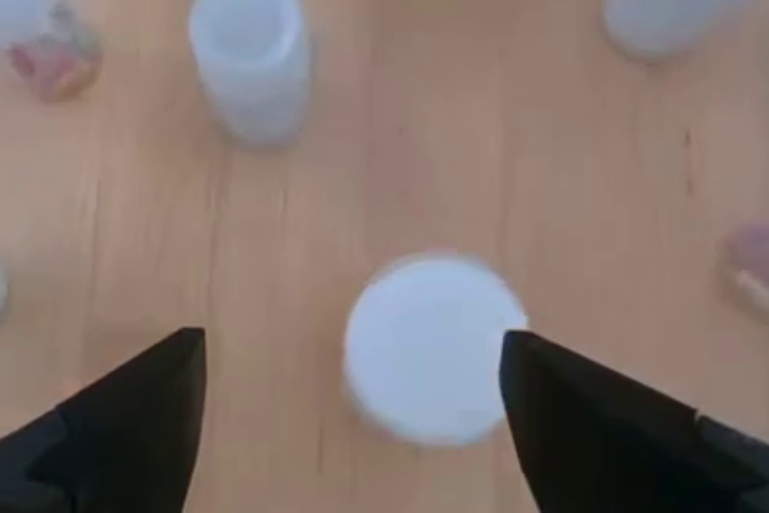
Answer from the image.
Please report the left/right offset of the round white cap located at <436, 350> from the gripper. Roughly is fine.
Right 0.02 m
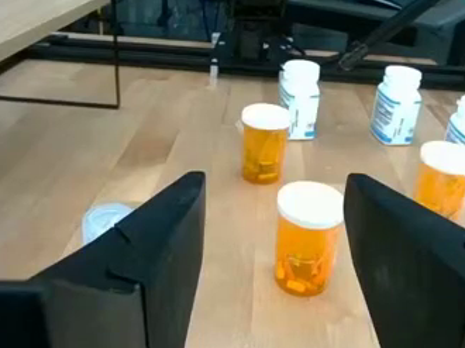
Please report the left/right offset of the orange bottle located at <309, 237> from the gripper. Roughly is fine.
Right 0.04 m
